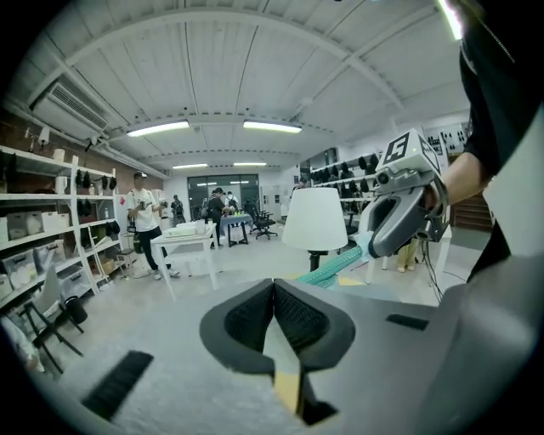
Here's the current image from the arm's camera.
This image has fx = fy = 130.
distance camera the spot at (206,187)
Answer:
Close to 463 cm.
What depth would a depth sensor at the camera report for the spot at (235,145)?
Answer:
Around 374 cm.
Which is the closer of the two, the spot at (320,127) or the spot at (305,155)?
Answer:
It looks like the spot at (320,127) is nearer.
